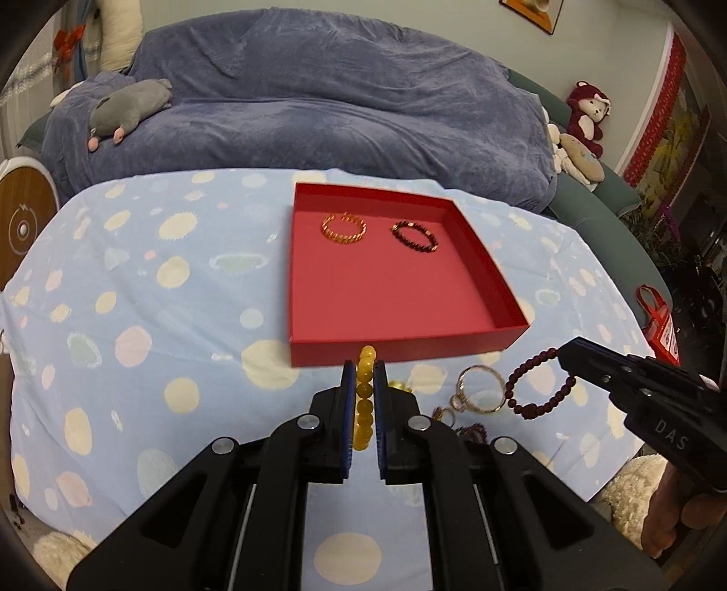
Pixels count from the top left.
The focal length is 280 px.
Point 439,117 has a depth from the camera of 1.06 m.
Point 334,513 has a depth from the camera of 0.16 m.
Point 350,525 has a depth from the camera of 0.16 m.
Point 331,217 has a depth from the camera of 0.38 m.
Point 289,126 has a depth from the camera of 0.76 m.
